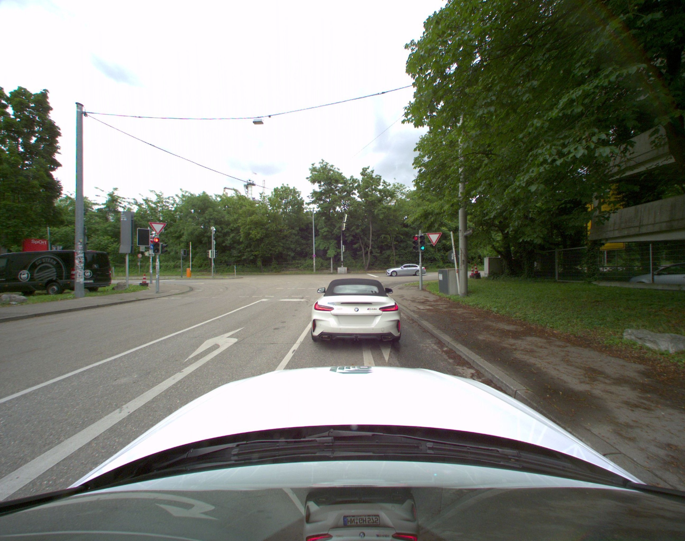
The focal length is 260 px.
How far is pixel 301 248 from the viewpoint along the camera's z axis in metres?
46.2

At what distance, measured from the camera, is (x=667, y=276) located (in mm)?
9625

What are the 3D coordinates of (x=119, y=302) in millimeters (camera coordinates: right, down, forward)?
(-10063, 1479, 11295)

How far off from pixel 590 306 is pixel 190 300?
15266 mm

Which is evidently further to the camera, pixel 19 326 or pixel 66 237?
pixel 66 237

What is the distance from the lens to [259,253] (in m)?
38.8

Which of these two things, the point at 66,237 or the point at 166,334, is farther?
the point at 66,237

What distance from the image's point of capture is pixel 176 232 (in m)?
44.2

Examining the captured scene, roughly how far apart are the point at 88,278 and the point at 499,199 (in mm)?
18784

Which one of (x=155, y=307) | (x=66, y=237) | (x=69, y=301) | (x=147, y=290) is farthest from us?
(x=66, y=237)

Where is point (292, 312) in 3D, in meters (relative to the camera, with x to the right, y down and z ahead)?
(-1.91, 1.49, 8.84)

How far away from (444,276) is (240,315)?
9.23 meters

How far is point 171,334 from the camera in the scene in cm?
589

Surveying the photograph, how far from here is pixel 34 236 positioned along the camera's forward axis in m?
18.6

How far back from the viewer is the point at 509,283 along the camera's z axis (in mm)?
13549

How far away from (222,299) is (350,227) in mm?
30364

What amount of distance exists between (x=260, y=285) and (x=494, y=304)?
653 inches

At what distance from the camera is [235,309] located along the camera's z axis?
9.25 m

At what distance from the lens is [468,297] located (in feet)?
34.7

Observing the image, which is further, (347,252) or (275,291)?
(347,252)

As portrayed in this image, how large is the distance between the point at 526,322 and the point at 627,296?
4501 millimetres

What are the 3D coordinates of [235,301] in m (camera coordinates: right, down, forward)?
(-5.06, 1.45, 11.64)

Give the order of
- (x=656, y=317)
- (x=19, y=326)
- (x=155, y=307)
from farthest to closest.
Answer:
(x=155, y=307), (x=19, y=326), (x=656, y=317)
